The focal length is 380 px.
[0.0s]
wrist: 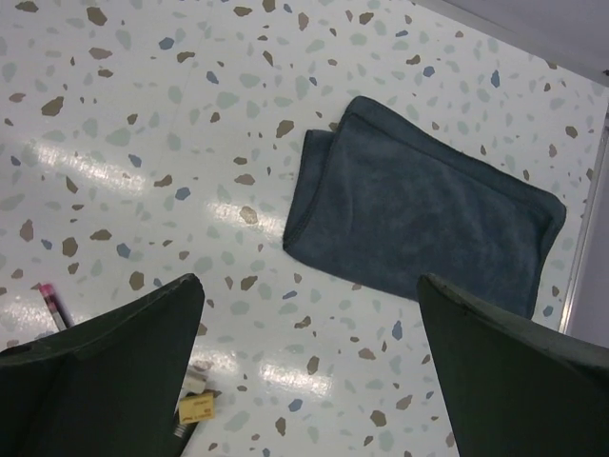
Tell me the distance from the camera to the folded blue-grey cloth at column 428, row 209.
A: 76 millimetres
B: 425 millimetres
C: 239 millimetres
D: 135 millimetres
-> B: 425 millimetres
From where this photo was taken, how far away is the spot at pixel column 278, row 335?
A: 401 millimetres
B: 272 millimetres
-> A: 401 millimetres
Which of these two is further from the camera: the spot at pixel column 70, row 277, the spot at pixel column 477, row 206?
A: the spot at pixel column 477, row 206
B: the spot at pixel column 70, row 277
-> A: the spot at pixel column 477, row 206
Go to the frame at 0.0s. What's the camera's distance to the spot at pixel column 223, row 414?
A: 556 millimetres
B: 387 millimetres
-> B: 387 millimetres
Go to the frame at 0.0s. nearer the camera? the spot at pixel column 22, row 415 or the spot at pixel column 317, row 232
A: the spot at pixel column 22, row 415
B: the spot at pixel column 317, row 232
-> A: the spot at pixel column 22, row 415
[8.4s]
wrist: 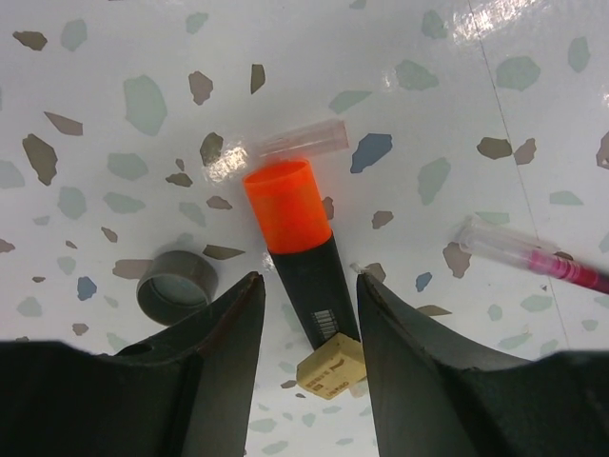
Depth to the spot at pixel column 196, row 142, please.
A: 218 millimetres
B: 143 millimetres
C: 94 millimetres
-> B: 143 millimetres
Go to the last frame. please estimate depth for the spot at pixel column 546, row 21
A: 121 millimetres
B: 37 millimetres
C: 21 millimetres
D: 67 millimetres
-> A: 121 millimetres
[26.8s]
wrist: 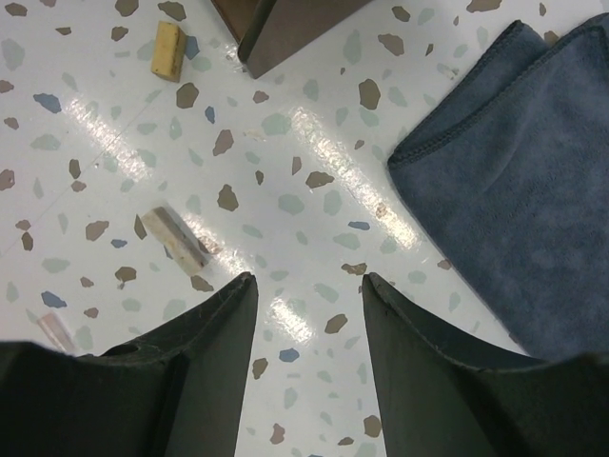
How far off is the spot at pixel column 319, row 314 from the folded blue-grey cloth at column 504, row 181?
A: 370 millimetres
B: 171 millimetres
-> B: 171 millimetres
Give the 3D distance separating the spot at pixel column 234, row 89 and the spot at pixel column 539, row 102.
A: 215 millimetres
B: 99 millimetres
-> A: 215 millimetres
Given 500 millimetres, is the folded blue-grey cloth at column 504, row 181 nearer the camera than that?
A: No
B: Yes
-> B: Yes
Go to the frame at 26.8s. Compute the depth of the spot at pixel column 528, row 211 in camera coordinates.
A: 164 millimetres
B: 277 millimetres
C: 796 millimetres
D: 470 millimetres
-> B: 277 millimetres
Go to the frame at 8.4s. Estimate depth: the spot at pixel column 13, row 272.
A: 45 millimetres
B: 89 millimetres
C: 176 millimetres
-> C: 176 millimetres
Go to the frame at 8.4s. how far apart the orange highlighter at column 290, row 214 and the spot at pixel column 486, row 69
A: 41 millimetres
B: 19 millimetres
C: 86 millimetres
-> C: 86 millimetres
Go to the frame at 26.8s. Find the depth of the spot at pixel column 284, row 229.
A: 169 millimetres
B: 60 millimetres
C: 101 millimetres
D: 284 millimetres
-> D: 284 millimetres
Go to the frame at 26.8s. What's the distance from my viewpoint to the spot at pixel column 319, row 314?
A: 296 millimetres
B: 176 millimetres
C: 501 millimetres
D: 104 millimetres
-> A: 296 millimetres
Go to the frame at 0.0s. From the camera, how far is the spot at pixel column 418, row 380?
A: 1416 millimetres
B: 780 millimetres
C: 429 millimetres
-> C: 429 millimetres
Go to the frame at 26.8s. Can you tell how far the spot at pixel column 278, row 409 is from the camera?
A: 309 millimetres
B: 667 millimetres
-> A: 309 millimetres
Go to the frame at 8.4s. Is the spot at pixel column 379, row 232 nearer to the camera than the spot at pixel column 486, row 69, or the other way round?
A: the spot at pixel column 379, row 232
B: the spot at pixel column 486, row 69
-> B: the spot at pixel column 486, row 69
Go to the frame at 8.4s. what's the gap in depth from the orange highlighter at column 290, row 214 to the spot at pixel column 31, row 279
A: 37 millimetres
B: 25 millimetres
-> A: 37 millimetres
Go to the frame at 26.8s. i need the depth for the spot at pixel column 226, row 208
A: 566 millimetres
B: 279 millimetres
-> B: 279 millimetres
